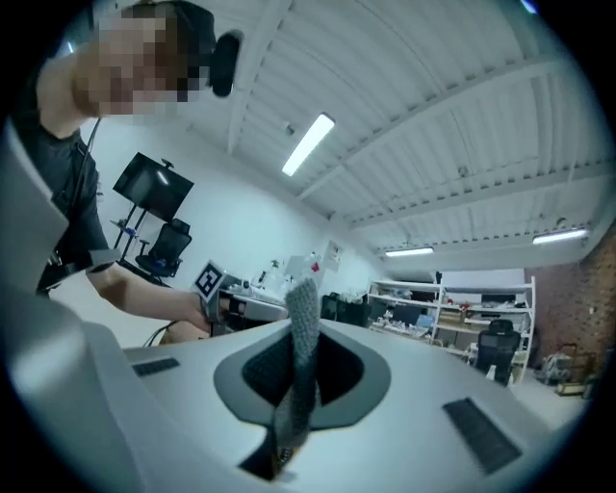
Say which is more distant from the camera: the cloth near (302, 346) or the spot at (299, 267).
spot at (299, 267)
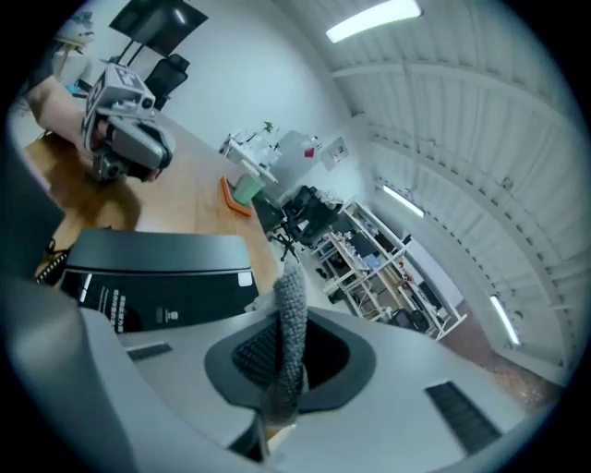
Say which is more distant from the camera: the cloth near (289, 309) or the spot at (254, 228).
spot at (254, 228)
